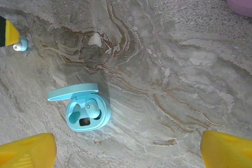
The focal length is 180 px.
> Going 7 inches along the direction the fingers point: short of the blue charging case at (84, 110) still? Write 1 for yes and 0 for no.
0
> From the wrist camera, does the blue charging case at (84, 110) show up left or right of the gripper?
left
